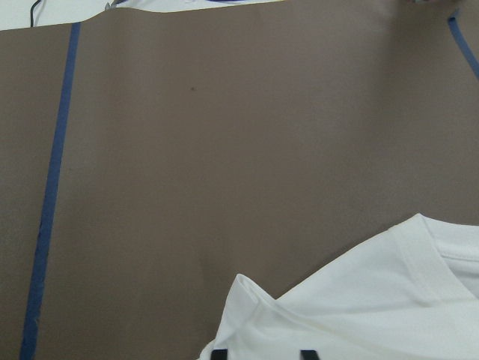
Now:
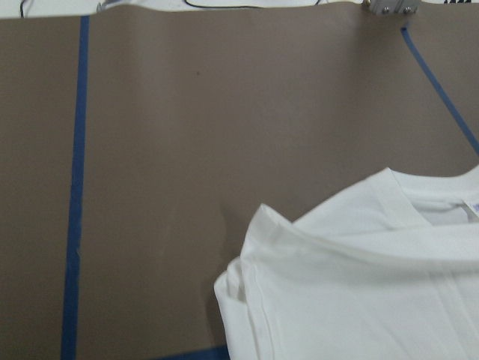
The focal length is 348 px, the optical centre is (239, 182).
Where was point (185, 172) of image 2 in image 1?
[166, 219]
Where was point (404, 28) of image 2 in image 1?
[452, 19]
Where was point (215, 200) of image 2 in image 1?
[197, 257]
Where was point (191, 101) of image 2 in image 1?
[180, 127]
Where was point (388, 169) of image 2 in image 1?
[419, 215]
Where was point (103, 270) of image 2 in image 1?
[62, 345]
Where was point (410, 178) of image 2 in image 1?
[449, 228]
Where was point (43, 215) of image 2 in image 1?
[4, 274]
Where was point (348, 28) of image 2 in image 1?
[380, 22]
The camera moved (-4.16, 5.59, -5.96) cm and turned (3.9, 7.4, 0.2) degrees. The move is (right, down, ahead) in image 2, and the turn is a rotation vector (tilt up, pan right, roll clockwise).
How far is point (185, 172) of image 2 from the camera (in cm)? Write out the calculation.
Same point in image 1: (166, 219)
Lens distortion: small
With the camera's turn undone = (166, 219) rotated by (-3.9, -7.4, -0.2) degrees = (117, 245)
Shift in y = 245 - 172 = 73 px
Pixels from centre = 245 - 182 = 63 px
Depth = (focal length * move down - pixels from centre * move ahead) / shift = (348 * 5.59 - 63 * (-5.96)) / 73 = (1945.32 - (-375.48)) / 73 = 2320.8 / 73 = 31.8 cm
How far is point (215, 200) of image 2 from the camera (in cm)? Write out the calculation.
Same point in image 1: (197, 257)
Lens distortion: small
With the camera's turn undone = (197, 257) rotated by (-3.9, -7.4, -0.2) degrees = (150, 285)
Shift in y = 285 - 200 = 85 px
Pixels from centre = 285 - 182 = 103 px
Depth = (focal length * move down - pixels from centre * move ahead) / shift = (348 * 5.59 - 103 * (-5.96)) / 85 = (1945.32 - (-613.88)) / 85 = 2559.2 / 85 = 30.1 cm
